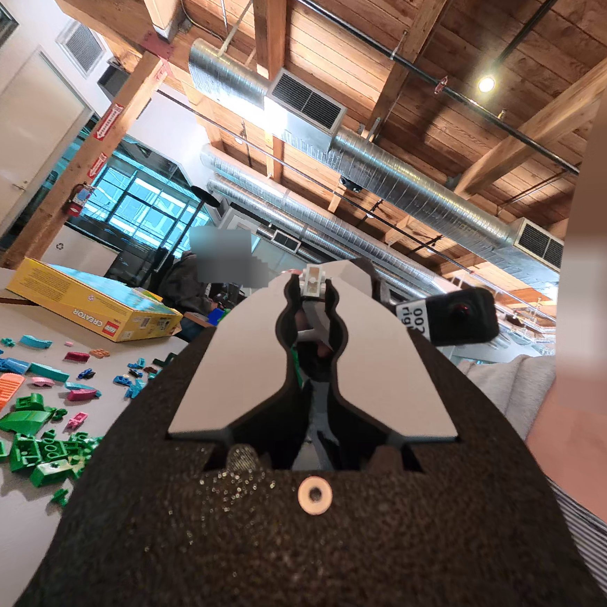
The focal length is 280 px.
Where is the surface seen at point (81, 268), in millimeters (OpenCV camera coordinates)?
(-2958, -472, 3852)

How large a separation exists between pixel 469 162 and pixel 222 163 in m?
3.80

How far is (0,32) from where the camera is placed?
2.96 metres

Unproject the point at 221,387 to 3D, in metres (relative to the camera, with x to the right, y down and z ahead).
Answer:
(-0.021, 0.022, 0.075)

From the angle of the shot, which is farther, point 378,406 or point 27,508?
point 27,508

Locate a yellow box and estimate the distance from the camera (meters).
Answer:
(93, 306), 0.476 meters

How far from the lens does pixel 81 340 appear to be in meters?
0.42

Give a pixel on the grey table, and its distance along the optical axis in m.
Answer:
[10, 545], 0.138 m

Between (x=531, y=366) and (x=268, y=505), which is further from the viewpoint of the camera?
(x=531, y=366)

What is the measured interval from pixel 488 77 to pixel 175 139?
4318mm

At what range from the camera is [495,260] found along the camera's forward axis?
9.956 ft

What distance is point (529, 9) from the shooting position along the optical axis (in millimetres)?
1785

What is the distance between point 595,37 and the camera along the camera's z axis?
175.4 cm

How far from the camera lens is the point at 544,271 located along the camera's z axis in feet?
9.11

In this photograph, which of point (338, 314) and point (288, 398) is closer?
point (288, 398)

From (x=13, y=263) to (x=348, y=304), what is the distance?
3.99 m

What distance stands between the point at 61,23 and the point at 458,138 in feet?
15.41

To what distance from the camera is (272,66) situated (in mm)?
2812

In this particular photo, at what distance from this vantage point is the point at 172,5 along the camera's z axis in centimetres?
293.0

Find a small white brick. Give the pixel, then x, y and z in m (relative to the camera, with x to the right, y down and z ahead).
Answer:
[312,281], at (0.005, -0.011, 0.142)
